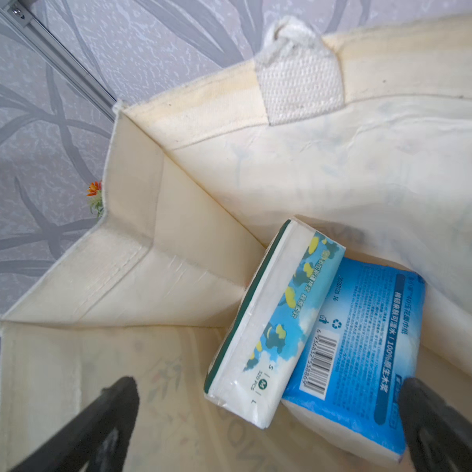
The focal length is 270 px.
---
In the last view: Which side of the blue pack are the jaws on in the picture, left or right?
left
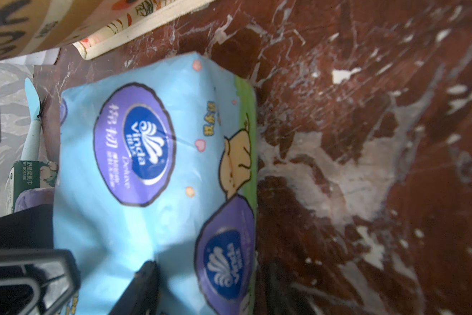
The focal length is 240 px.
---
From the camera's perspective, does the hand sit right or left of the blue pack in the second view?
right
